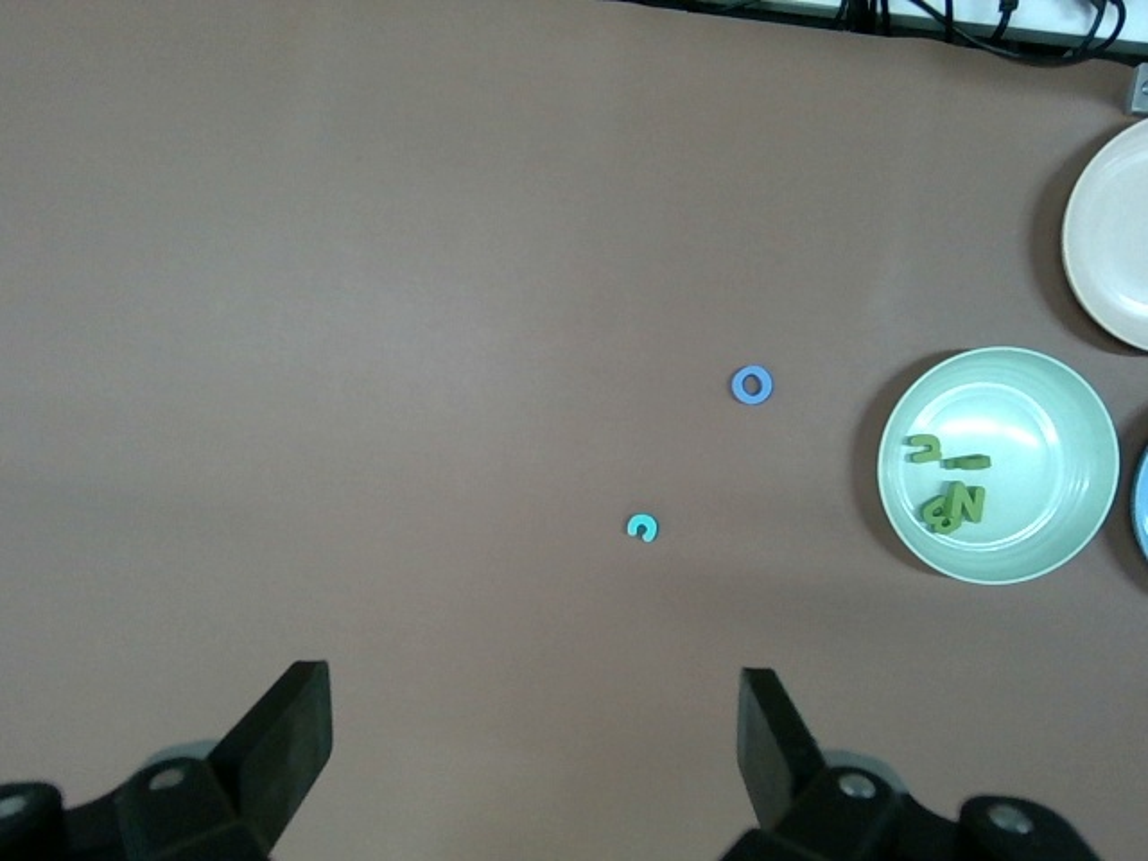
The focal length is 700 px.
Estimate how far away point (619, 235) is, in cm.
59.8
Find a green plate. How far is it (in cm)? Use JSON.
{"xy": [1014, 404], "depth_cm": 58.8}
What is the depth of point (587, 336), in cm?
60.3
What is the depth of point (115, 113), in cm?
60.4
